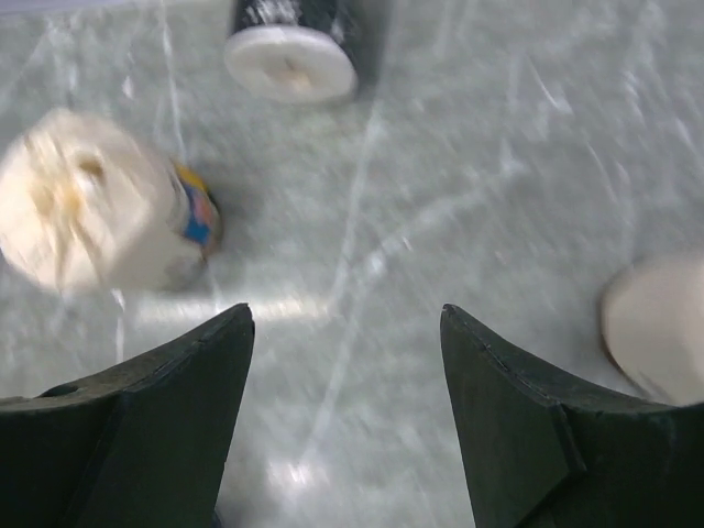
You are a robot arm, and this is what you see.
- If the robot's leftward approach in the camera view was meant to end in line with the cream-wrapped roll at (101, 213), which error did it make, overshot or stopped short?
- Stopped short.
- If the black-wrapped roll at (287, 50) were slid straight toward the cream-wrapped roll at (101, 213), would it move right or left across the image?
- Left.
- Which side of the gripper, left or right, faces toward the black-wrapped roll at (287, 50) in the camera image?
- Left.
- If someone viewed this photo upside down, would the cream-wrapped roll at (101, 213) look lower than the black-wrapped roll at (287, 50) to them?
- No.
